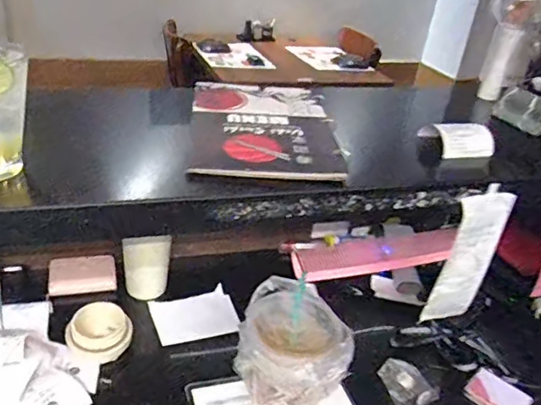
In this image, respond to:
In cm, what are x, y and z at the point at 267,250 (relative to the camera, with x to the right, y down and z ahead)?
(-0.7, 8.9, 99.1)

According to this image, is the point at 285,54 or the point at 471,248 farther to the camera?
the point at 285,54

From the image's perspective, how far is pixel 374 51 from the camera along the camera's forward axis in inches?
102.84

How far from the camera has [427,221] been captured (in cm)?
102.6

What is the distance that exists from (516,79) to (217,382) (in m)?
0.706

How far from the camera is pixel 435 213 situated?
100.8 cm

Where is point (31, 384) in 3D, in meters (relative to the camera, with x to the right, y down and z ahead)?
(-0.308, 0.235, 0.675)

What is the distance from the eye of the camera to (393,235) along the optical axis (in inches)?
41.47

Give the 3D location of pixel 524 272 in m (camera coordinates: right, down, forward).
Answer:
(0.414, 0.114, 0.909)

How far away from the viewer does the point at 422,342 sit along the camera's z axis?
85.6 centimetres

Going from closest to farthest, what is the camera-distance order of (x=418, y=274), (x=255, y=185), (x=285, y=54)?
(x=255, y=185) → (x=418, y=274) → (x=285, y=54)

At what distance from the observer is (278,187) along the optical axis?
24.92 inches

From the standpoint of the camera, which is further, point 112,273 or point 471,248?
point 112,273

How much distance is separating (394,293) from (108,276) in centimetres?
50.5

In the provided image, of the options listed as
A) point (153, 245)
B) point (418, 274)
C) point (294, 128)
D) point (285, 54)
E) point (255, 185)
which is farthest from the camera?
point (285, 54)

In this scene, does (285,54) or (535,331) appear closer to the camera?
(535,331)

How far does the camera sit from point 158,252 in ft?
2.873

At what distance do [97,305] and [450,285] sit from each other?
514 millimetres

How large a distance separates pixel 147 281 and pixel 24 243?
22.8cm

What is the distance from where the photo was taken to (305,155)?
26.28 inches

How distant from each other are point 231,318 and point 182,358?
10.4cm

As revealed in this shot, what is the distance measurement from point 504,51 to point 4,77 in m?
0.829

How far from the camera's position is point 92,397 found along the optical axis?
2.344 feet
